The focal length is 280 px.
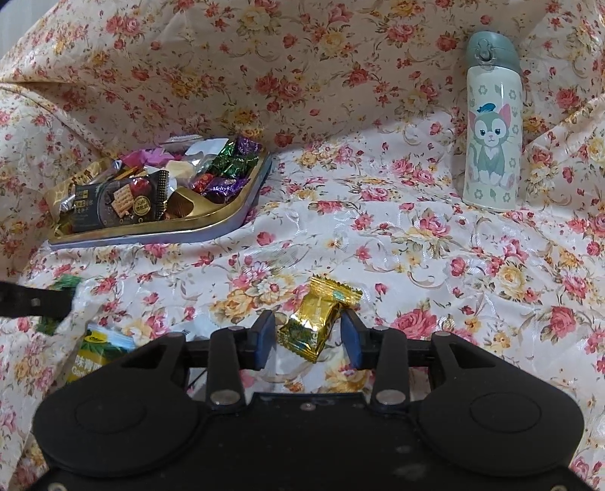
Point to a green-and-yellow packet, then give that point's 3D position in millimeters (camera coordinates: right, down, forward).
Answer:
[94,355], at (-137, 69, 131)

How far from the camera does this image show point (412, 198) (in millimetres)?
272

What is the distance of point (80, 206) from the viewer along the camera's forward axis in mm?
239

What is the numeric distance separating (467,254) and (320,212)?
0.132 m

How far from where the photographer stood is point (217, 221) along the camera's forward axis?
0.748 ft

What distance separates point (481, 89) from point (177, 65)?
0.347 meters

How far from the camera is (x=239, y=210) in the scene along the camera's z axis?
24.2 cm

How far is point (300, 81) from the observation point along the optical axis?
29.4cm

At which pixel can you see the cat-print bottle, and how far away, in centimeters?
(491, 125), 21.6 centimeters

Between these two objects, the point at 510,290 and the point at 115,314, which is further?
the point at 115,314

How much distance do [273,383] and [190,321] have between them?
7.7 centimetres

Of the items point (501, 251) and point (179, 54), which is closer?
point (501, 251)

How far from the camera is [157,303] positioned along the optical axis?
196 mm

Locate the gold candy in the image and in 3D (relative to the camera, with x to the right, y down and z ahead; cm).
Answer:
(317, 321), at (0.4, 3.8, 14.3)

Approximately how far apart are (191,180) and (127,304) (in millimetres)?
136

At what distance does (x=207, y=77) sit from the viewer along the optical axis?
28.8cm

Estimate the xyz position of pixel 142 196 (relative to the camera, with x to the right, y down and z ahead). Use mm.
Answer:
(-164, -50, 238)

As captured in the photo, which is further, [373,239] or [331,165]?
[331,165]

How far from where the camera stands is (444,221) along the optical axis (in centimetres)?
22.5

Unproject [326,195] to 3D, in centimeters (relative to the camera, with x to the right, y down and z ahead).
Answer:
(1.7, -5.3, 28.9)
